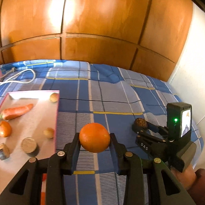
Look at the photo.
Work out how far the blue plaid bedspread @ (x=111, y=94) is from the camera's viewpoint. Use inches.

13.1 inches.

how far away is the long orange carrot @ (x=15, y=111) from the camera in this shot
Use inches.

6.7 inches.

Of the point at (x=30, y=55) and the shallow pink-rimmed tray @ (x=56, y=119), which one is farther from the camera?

The point at (x=30, y=55).

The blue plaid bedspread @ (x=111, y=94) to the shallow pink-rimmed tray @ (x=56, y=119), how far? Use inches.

7.9 inches.

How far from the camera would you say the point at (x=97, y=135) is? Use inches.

3.9 inches.

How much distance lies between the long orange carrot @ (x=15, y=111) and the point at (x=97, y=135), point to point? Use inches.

8.8 inches.

